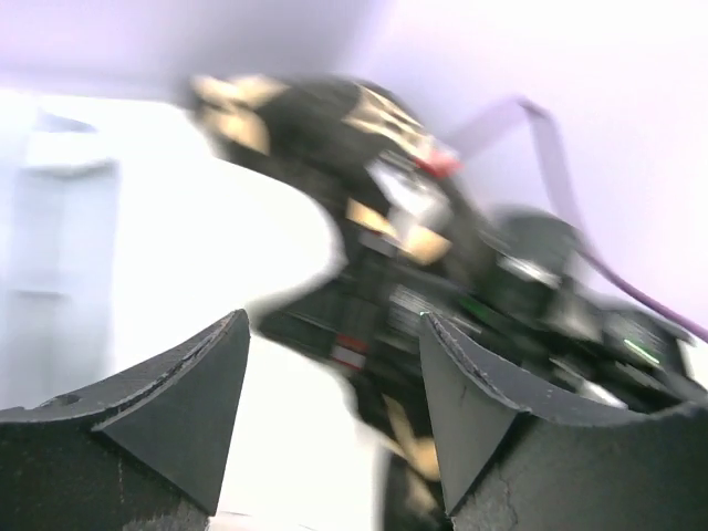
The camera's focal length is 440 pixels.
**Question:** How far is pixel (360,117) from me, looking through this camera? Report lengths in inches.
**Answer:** The camera is 25.3 in from pixel (360,117).

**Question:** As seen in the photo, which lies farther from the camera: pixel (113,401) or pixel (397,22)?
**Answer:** It would be pixel (397,22).

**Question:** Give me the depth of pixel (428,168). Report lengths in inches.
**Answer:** 12.5 in from the camera.

